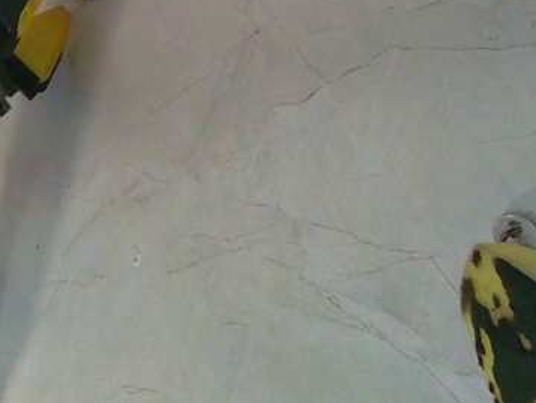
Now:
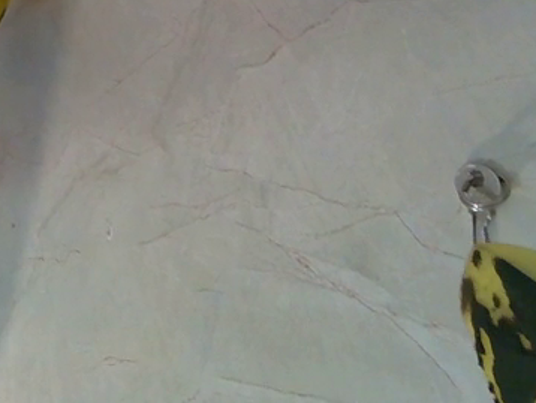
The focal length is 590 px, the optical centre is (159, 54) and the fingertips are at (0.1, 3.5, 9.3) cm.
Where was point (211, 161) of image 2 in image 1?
[244, 195]
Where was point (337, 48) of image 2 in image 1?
[377, 92]
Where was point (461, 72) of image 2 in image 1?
[502, 124]
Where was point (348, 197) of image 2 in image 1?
[382, 239]
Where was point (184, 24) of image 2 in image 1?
[223, 60]
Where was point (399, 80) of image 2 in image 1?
[438, 127]
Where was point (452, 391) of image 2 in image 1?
out of view
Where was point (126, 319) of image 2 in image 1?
[148, 348]
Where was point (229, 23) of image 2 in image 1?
[269, 61]
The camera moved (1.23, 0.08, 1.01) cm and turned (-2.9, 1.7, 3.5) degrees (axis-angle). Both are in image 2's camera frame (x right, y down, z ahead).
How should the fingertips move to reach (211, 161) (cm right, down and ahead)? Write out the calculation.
Match in image 1: (244, 195)
Lens distortion: small
Without the rotation = (244, 195) rotated by (2.9, -1.7, -3.5) degrees = (233, 158)
Shift in x = 233 - 211 = 22 px
Pixels from centre = 233 - 159 = 74 px
Depth = (focal length * move right - pixels from centre * move ahead) / shift = (590 * 1.23 - 74 * 1.01) / 22 = (725.7 - 74.74) / 22 = 650.96 / 22 = 29.6 cm
Right of the camera = (x - centre x) * depth / focal length = (211 - 159) * 29.6 / 590 = 2.6 cm
Down from the camera = (y - centre y) * depth / focal length = (161 - 54) * 29.6 / 590 = 5.4 cm
Offset = (right, down, depth) - fingertips = (2.6, 5.4, 29.6) - (0.1, 3.5, 9.3) = (2.5, 1.9, 20.3) cm
If I closed now, would that point be between the fingertips? no
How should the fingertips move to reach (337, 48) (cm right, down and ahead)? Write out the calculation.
Match in image 1: (377, 92)
Lens distortion: small
Without the rotation = (377, 92) rotated by (2.9, -1.7, -3.5) degrees = (358, 49)
Shift in x = 358 - 337 = 21 px
Pixels from centre = 358 - 159 = 199 px
Depth = (focal length * move right - pixels from centre * move ahead) / shift = (590 * 1.23 - 199 * 1.01) / 21 = (725.7 - 200.99) / 21 = 524.71 / 21 = 25.0 cm
Right of the camera = (x - centre x) * depth / focal length = (337 - 159) * 25.0 / 590 = 7.5 cm
Down from the camera = (y - centre y) * depth / focal length = (48 - 54) * 25.0 / 590 = -0.3 cm
Offset = (right, down, depth) - fingertips = (7.5, -0.3, 25.0) - (0.1, 3.5, 9.3) = (7.4, -3.8, 15.7) cm
If I closed now, would that point be between the fingertips? no
